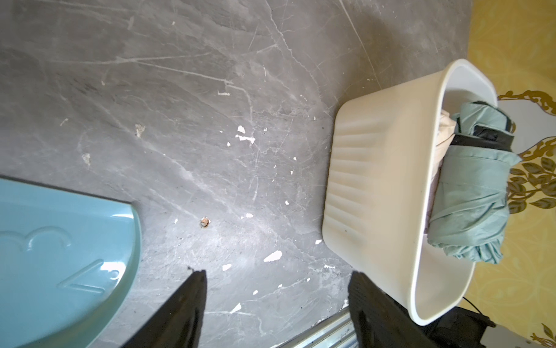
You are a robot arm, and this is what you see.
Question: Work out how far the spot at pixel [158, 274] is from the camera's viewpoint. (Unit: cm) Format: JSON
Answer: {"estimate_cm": 20.0}

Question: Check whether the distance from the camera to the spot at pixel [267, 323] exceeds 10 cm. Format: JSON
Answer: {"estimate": true}

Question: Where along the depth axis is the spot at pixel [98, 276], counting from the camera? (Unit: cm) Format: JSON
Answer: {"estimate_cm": 17.2}

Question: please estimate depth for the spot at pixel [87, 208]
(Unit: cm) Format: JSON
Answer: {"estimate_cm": 16.4}

